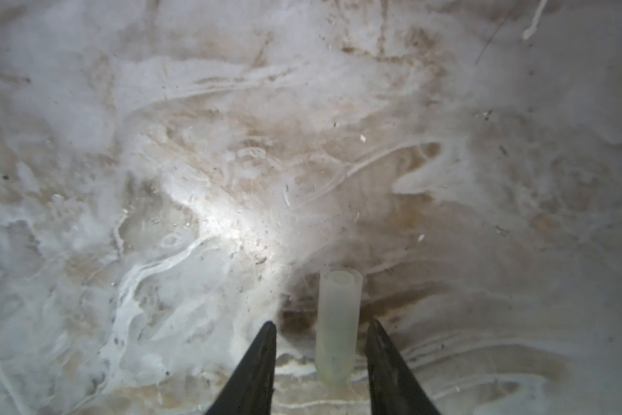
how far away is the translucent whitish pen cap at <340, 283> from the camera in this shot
approx. 0.096 metres
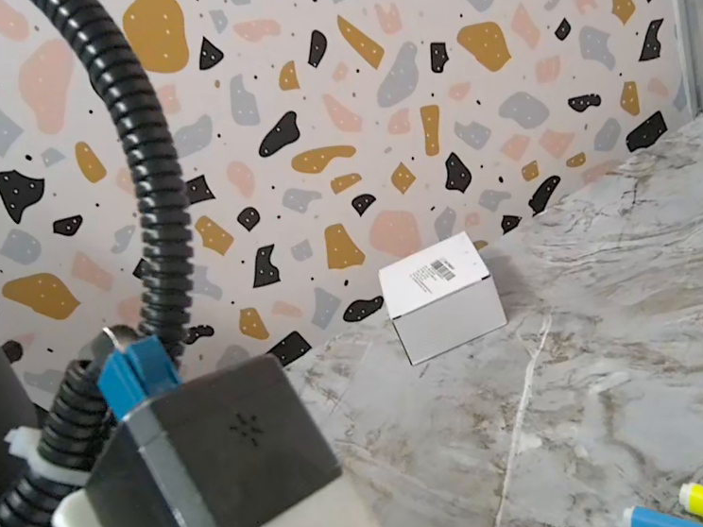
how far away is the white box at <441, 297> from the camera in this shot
approx. 0.532 metres
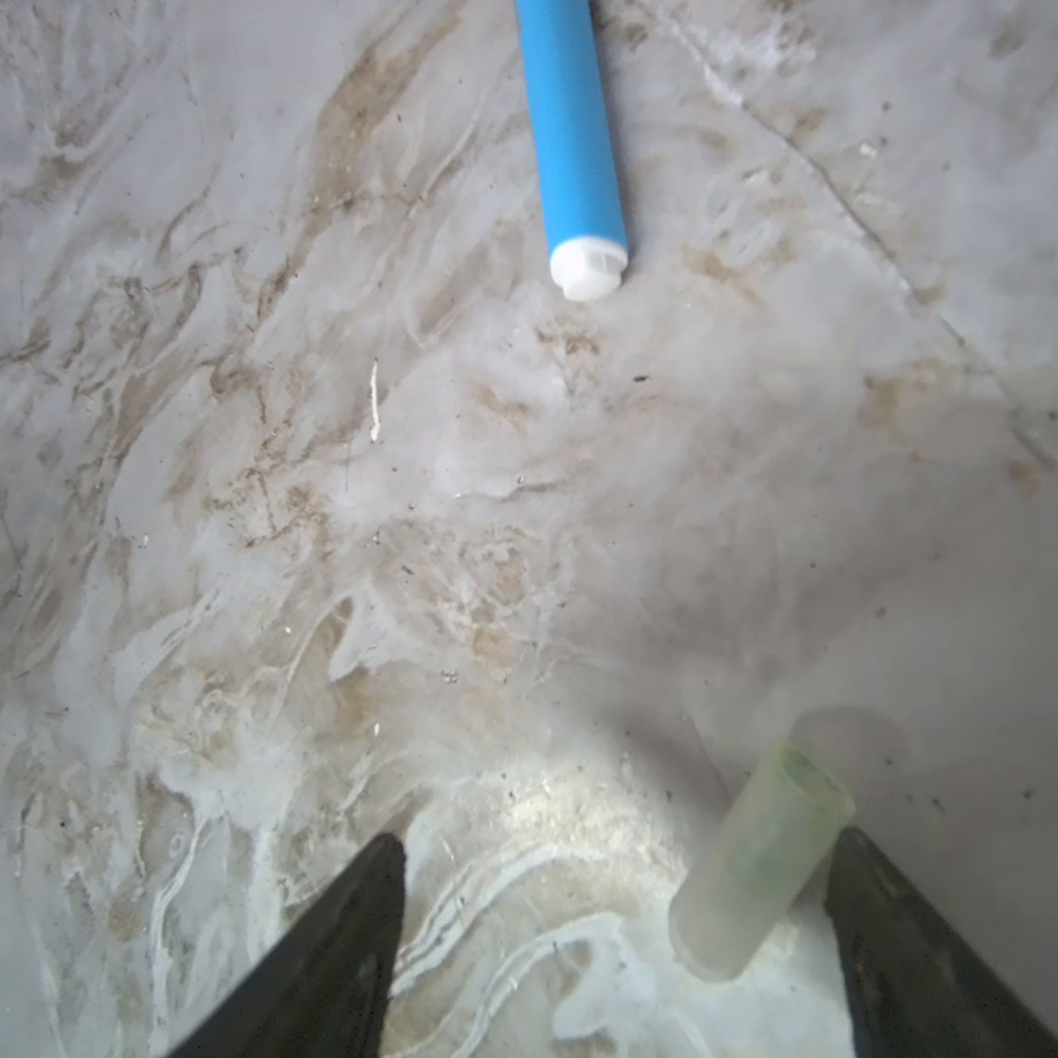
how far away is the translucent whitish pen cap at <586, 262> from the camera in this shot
approx. 0.111 metres
